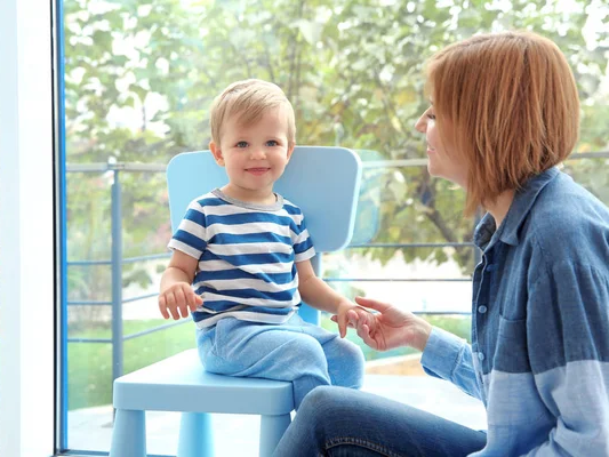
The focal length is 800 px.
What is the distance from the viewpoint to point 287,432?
3.06 ft

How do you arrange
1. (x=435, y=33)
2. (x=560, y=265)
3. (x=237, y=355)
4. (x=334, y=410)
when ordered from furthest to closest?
(x=435, y=33) > (x=237, y=355) > (x=334, y=410) > (x=560, y=265)

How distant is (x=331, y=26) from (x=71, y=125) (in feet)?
2.05

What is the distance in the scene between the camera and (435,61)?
0.87 metres

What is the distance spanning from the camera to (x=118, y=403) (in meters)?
1.09

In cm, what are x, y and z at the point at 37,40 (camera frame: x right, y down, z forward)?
(-56, -40, 168)

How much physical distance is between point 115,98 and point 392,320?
95cm

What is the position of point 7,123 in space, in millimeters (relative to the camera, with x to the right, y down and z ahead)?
(-606, -213, 1621)

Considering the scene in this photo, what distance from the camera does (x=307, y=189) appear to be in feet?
4.38

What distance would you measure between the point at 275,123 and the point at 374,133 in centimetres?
40

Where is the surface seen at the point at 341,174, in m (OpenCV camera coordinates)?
(0.06, -0.09, 1.32)

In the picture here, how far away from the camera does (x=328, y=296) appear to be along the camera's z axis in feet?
4.12

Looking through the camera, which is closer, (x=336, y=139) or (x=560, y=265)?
(x=560, y=265)

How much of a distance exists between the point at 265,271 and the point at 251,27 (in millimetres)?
661

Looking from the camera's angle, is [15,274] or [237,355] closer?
[237,355]

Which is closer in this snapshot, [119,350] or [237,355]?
[237,355]

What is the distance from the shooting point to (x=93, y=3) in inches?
69.2

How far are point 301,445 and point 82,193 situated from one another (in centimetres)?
105

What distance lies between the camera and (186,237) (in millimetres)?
1204

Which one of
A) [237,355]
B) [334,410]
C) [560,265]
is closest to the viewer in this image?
[560,265]

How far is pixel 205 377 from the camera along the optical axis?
1110mm

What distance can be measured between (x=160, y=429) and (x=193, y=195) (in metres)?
0.62

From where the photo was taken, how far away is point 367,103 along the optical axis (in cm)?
160
